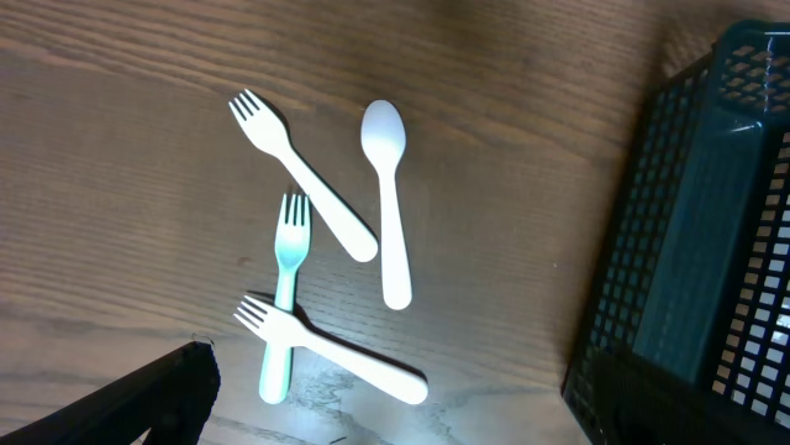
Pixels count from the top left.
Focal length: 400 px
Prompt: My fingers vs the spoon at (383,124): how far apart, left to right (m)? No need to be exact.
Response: 0.01 m left

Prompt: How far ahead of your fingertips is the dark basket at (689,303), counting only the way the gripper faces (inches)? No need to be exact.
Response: roughly 7 in

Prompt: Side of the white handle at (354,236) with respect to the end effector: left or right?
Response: left

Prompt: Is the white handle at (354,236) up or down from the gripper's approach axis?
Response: down

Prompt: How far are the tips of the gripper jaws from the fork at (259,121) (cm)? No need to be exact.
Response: roughly 25 cm

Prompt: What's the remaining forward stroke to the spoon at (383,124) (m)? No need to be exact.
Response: roughly 0.24 m

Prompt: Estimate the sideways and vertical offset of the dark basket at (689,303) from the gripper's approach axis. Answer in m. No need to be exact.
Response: 0.23 m right, then 0.13 m down

